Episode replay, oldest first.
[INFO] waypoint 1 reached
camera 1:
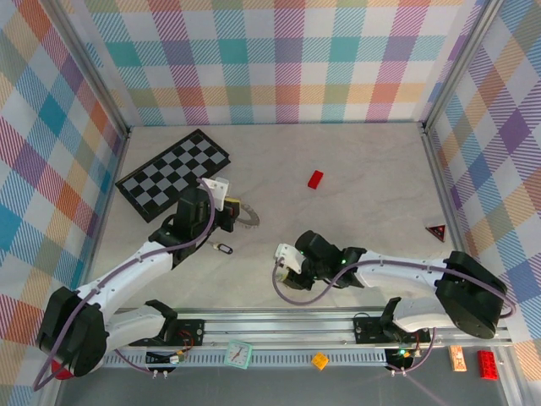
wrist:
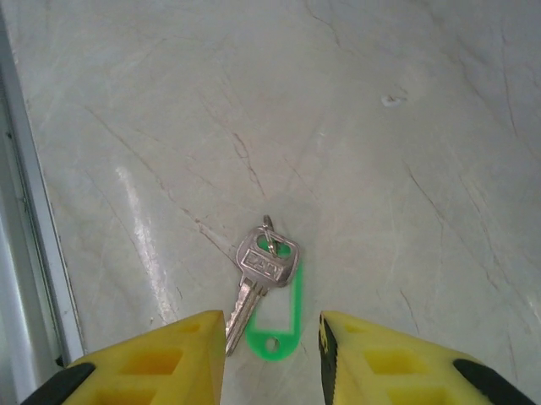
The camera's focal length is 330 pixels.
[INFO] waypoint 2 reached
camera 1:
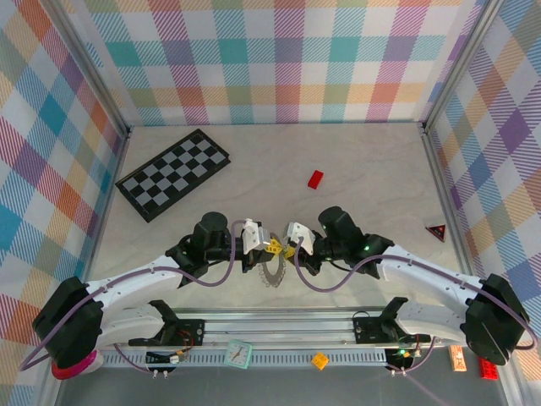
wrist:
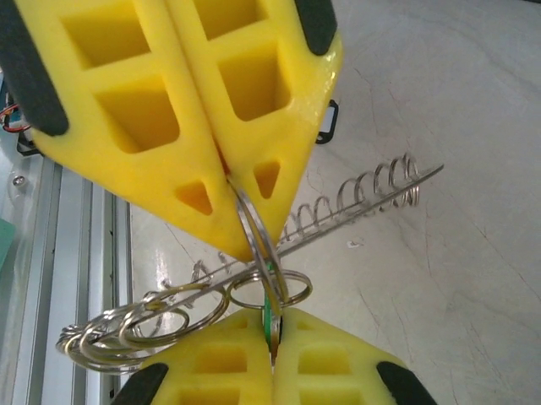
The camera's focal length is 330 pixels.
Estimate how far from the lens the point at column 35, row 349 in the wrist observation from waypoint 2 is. The point at column 35, row 349 in the wrist observation from waypoint 2 sits about 22.6 cm away.
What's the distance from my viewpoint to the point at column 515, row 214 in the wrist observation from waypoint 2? Roughly 23.8 cm from the viewpoint.
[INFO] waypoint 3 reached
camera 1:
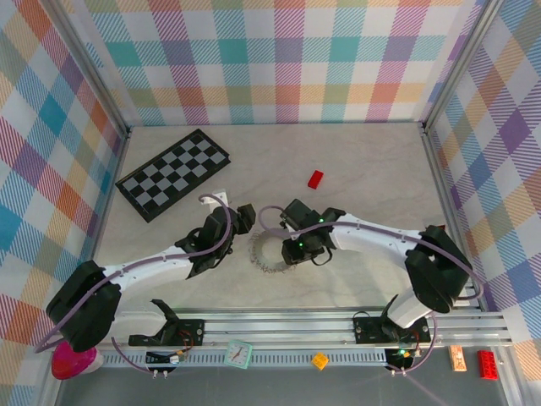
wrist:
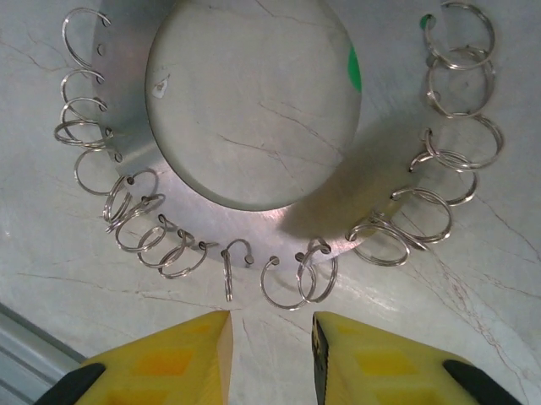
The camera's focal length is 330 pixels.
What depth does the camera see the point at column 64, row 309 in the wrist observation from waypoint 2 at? Maybe 23.8 cm.
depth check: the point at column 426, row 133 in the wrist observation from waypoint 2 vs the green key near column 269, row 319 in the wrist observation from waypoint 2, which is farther The farther one is the point at column 426, row 133 in the wrist observation from waypoint 2.
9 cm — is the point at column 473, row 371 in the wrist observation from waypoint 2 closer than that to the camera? Nope.
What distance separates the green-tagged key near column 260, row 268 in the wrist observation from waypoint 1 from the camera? The camera is 13.7 cm from the green-tagged key near column 260, row 268 in the wrist observation from waypoint 1.
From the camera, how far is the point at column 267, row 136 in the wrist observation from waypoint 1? 15.0 cm from the camera.
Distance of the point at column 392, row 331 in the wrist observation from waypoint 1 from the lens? Approximately 7.6 cm.
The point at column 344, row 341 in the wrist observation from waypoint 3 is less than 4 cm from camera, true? Nope.
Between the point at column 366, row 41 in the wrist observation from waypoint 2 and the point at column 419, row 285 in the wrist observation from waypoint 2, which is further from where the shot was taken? I'd go with the point at column 366, row 41 in the wrist observation from waypoint 2.
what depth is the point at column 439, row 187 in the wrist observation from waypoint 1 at Close to 14.0 cm.
